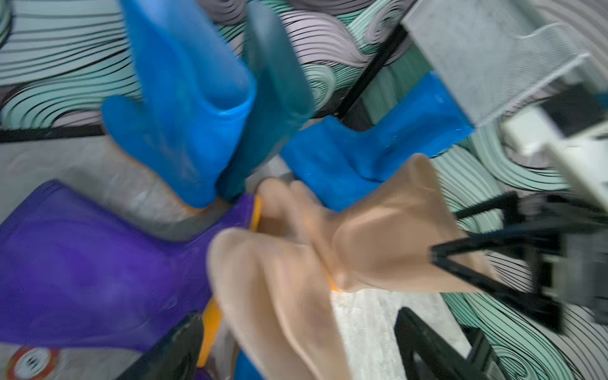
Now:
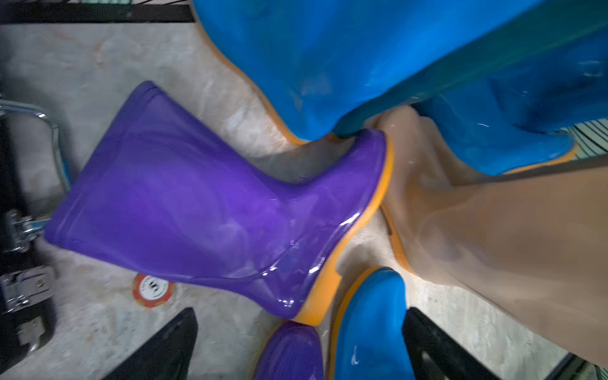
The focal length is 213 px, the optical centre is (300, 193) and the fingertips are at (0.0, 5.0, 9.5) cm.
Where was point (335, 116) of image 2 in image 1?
[207, 187]
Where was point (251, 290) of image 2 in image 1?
[138, 342]
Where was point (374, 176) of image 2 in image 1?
[243, 225]
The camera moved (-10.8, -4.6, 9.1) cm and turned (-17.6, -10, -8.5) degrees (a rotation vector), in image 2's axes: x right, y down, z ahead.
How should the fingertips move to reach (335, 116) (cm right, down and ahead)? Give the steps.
Same point in image 1: (207, 187)
Lens distortion: small
Without the rotation = (207, 187) rotated by (17.6, 10, 8.5) degrees = (251, 110)
Parallax in x = 251 − 335 = -84 px
Pixels from centre = 251 − 300 = -49 px
Depth = (focal length × move right − pixels from centre × move ahead) ÷ parallax = (213 × (-10.8) − (-49) × 9.1) ÷ (-84) = (-2300.4 − (-445.9)) ÷ (-84) = -1854.5 ÷ (-84) = 22.1 cm
Right of the camera ≈ 3.7 cm
Down from the camera ≈ -7.5 cm
From the fingertips = (right, down, depth) − fingertips = (3.7, -7.5, 22.1) − (0.0, 5.0, 9.5) = (3.7, -12.5, 12.6) cm
Is that point where the fingertips would close? no
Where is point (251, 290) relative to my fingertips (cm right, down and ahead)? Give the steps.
Same point in image 1: (138, 342)
Lens distortion: small
Without the rotation = (138, 342) rotated by (17.6, 10, 8.5) degrees = (194, 234)
Parallax in x = 194 − 251 = -57 px
Pixels from centre = 194 − 300 = -106 px
Depth = (focal length × move right − pixels from centre × move ahead) ÷ parallax = (213 × (-10.8) − (-106) × 9.1) ÷ (-57) = (-2300.4 − (-964.6)) ÷ (-57) = -1335.8 ÷ (-57) = 23.4 cm
Right of the camera ≈ -5.4 cm
Down from the camera ≈ 10.0 cm
From the fingertips = (right, down, depth) − fingertips = (-5.4, 10.0, 23.4) − (0.0, 5.0, 9.5) = (-5.4, 5.0, 13.9) cm
Is that point where the fingertips would close? no
